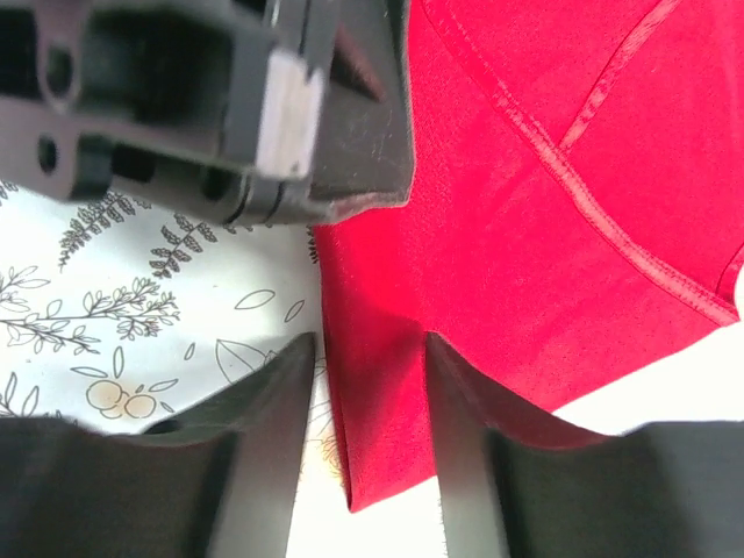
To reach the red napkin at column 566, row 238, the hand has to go right.
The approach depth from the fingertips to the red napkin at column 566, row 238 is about 5.6 cm.
